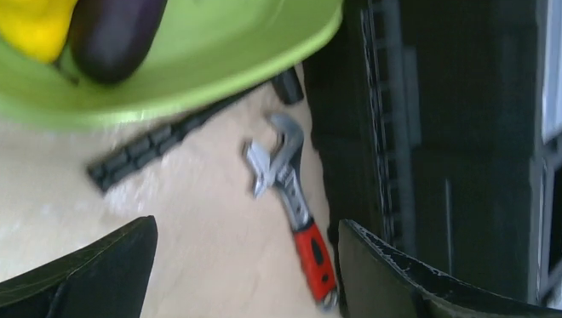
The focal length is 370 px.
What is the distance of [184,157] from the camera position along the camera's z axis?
311 millimetres

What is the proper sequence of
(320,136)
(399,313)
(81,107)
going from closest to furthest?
(399,313) < (81,107) < (320,136)

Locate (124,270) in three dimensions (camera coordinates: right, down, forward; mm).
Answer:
(-49, 35, 111)

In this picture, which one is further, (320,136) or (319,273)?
(319,273)

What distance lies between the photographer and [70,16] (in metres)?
0.22

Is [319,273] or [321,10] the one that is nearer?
[321,10]

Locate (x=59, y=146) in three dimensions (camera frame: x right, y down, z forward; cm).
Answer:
(-15.7, -0.9, 25.1)

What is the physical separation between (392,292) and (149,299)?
277 millimetres

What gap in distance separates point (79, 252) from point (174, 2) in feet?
0.79

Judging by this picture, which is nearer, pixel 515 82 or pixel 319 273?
pixel 515 82

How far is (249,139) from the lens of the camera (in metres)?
0.35

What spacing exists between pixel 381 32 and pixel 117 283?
0.791 feet

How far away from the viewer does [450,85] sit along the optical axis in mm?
260

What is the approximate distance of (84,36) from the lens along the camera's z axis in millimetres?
218

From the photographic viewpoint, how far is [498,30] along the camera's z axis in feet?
0.75

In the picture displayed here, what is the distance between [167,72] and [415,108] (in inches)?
7.50

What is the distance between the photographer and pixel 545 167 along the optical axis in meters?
0.26

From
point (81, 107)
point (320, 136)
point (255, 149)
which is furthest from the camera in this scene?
point (320, 136)

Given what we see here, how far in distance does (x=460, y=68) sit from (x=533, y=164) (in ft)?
0.26

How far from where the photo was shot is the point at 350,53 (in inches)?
11.74

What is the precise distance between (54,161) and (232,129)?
0.480 ft

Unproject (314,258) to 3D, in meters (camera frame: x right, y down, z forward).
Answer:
(0.037, 0.111, 0.408)

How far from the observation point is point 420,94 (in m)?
0.28
